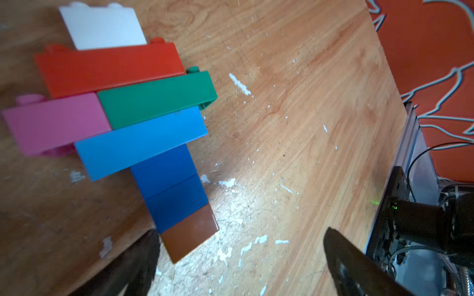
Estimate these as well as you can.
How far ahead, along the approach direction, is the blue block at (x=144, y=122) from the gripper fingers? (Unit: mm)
24

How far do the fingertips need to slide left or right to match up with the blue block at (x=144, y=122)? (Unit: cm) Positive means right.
-5.2

